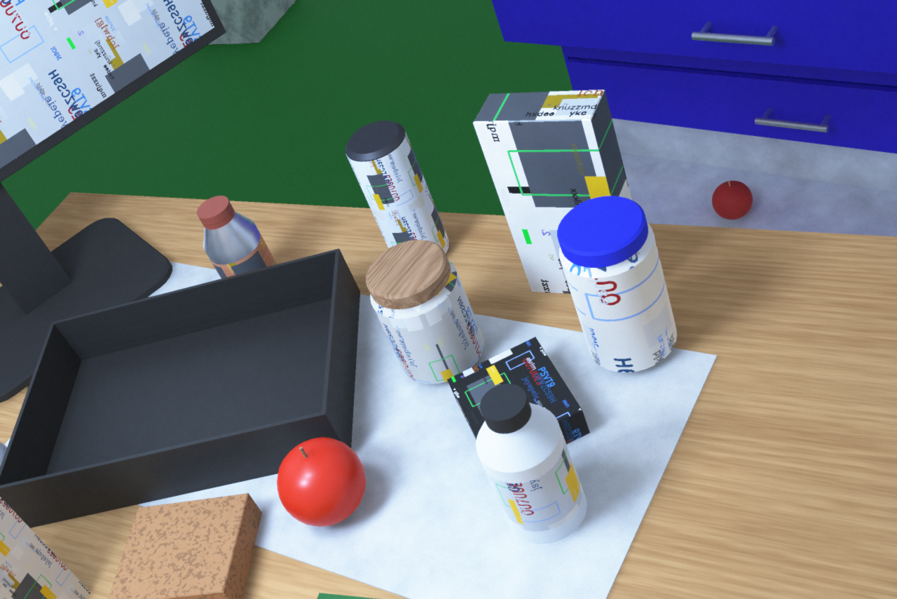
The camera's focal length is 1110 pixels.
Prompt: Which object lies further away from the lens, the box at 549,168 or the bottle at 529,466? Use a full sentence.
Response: Depth comparison of the box at 549,168 and the bottle at 529,466: the farther is the box.

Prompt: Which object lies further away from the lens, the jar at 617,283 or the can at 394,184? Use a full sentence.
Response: Depth comparison of the jar at 617,283 and the can at 394,184: the farther is the can.

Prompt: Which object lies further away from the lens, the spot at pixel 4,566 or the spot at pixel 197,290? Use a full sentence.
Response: Depth comparison of the spot at pixel 4,566 and the spot at pixel 197,290: the farther is the spot at pixel 197,290.

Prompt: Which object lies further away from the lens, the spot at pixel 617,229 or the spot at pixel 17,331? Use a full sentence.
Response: Depth comparison of the spot at pixel 617,229 and the spot at pixel 17,331: the farther is the spot at pixel 17,331.

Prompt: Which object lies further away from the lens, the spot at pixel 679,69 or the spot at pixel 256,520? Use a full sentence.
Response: Depth comparison of the spot at pixel 679,69 and the spot at pixel 256,520: the farther is the spot at pixel 679,69.

